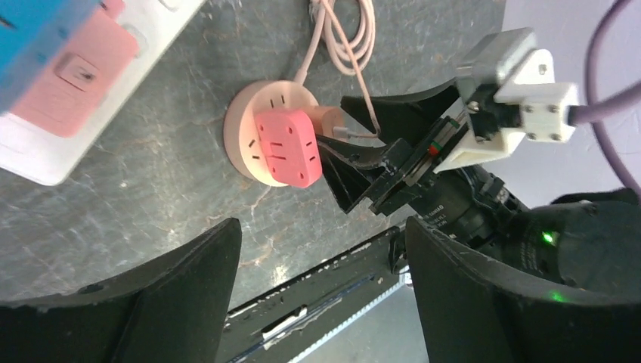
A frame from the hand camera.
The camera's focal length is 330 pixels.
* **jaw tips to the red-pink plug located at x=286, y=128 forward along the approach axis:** 0.117 m
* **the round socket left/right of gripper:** left
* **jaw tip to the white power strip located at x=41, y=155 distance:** 0.173 m
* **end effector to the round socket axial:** 0.162 m
